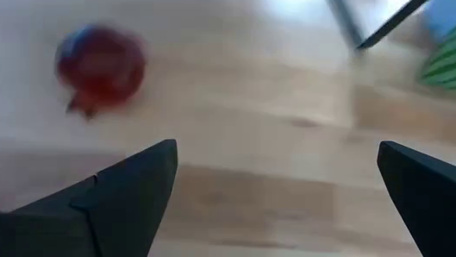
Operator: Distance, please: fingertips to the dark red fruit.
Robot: 10.7 cm.
